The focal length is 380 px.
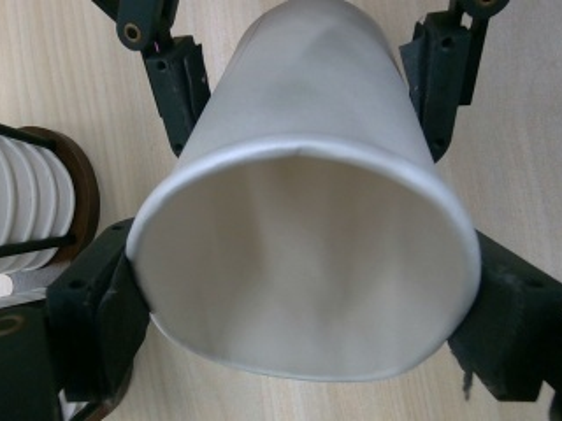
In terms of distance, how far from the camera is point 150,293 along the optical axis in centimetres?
7.9

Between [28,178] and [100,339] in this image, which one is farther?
[28,178]

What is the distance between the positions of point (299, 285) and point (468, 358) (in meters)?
0.042

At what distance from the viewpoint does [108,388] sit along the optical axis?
6.8 centimetres

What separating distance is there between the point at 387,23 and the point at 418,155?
0.168 m

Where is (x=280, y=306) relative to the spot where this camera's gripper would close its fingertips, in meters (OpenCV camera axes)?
(-0.001, 0.018, -0.014)

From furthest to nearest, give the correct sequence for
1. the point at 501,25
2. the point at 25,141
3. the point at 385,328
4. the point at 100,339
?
the point at 25,141, the point at 501,25, the point at 385,328, the point at 100,339

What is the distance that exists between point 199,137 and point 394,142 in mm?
33

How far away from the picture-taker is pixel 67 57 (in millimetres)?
251

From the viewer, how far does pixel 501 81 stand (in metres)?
0.189

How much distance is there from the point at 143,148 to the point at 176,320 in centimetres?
17.7

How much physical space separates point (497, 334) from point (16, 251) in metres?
0.221

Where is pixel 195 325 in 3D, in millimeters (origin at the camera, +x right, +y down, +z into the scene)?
(-20, 27, 89)

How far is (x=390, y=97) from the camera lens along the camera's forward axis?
7.5cm

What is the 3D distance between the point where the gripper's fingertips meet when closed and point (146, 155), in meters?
0.156

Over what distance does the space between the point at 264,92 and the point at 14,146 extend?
0.673 ft

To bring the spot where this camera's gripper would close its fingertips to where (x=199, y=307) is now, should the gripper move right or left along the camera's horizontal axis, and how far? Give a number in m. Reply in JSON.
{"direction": "left", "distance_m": 0.021}

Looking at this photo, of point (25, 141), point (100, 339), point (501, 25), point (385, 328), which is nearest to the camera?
point (100, 339)

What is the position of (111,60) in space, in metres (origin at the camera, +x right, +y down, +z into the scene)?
(-0.112, -0.099, 0.242)

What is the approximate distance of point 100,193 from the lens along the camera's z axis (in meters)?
0.245

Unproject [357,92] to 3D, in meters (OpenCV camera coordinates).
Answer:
(0.014, -0.021, 0.070)

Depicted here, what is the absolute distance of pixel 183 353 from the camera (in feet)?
0.757

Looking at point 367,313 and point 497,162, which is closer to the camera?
point 367,313

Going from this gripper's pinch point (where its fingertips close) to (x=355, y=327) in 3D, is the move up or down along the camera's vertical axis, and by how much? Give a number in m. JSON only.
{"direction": "down", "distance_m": 0.021}

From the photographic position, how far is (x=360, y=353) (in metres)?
0.090

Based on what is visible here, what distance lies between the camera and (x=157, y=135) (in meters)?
0.234
